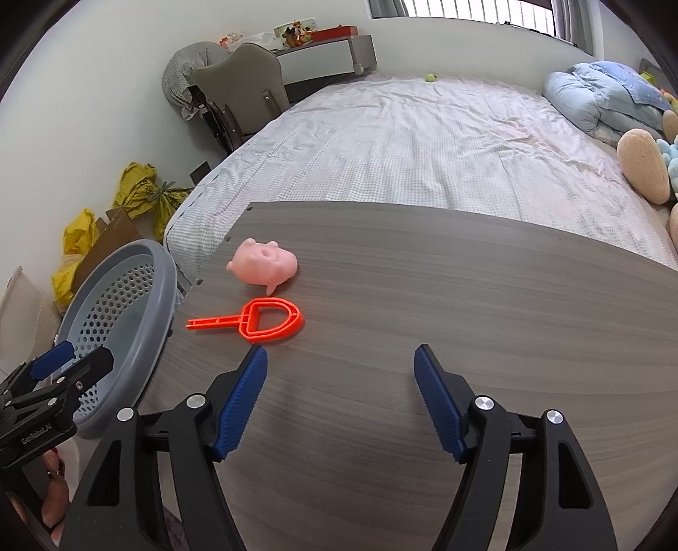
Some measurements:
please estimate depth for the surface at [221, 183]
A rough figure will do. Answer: Somewhere near 55 centimetres.
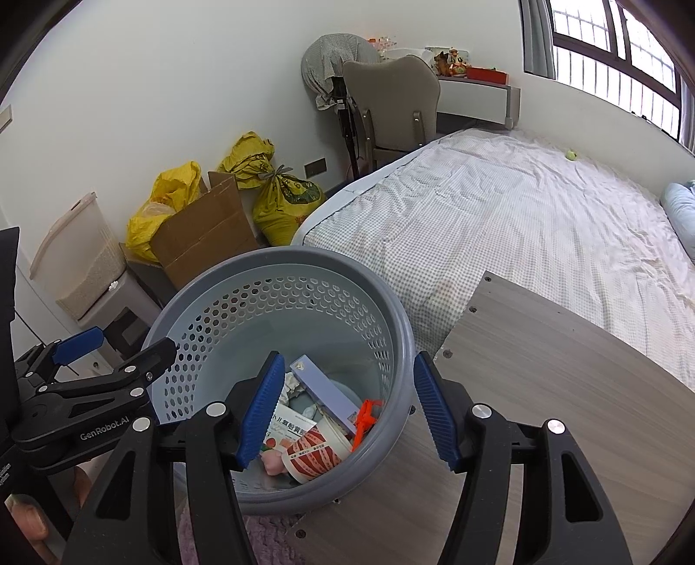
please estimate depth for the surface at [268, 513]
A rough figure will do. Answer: Somewhere near 12 centimetres.
